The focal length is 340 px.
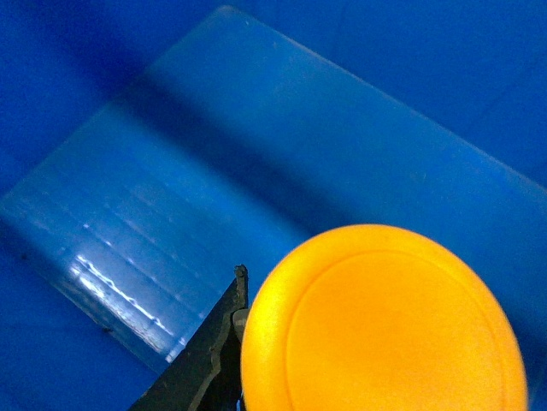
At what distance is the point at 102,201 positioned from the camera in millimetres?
272

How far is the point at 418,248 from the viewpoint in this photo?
0.218ft

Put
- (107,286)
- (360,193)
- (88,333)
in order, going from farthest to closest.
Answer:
(360,193)
(107,286)
(88,333)

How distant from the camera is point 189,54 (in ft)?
1.070

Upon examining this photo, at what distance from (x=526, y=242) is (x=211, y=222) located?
254mm

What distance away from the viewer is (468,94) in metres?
0.266

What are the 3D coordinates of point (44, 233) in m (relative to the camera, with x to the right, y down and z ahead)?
(-0.177, 0.016, 0.260)

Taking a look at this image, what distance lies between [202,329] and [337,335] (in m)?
0.033

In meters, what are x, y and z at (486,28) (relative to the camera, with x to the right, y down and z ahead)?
(0.137, -0.120, 0.222)

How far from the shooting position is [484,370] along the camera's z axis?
0.193 ft

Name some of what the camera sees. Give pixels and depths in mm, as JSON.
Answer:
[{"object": "yellow button", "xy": [385, 322], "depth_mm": 61}]

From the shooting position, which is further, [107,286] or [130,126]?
[130,126]

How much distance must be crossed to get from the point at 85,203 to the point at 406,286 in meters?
0.273

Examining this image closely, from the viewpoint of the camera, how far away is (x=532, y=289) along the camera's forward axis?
263mm

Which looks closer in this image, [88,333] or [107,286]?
[88,333]

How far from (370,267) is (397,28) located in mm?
258

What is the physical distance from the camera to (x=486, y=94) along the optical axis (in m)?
0.257

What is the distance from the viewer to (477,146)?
299mm
